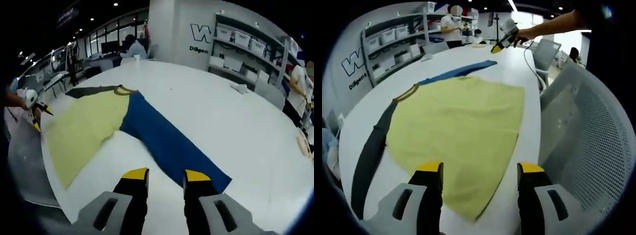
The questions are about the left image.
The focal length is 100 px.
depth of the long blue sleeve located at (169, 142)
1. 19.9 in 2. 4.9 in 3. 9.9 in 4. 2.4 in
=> 3.
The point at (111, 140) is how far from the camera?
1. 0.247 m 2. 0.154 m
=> 1.
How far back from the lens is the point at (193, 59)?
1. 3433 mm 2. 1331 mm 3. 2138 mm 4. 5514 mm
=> 3.
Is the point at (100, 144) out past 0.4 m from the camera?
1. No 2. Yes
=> 1.
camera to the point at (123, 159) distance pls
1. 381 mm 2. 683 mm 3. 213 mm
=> 3.
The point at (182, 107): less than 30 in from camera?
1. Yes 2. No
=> 1.
